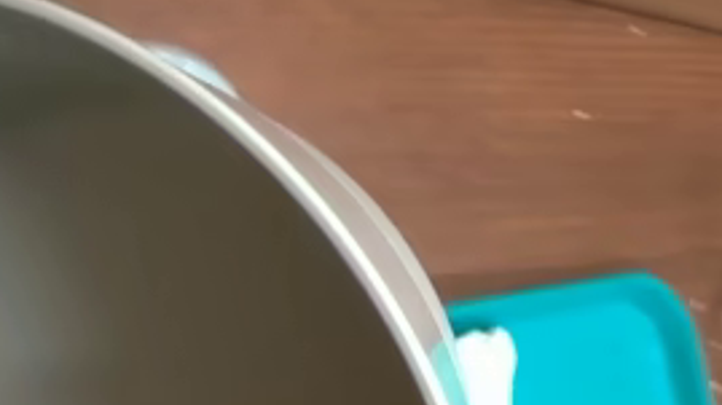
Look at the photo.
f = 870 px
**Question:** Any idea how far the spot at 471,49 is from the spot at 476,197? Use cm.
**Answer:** 8.2 cm

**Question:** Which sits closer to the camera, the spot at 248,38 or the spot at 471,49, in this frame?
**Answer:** the spot at 248,38

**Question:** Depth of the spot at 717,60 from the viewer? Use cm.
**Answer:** 59.4 cm

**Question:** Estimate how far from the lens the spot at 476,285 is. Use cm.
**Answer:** 42.7 cm

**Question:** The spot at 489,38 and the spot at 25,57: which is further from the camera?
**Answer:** the spot at 489,38

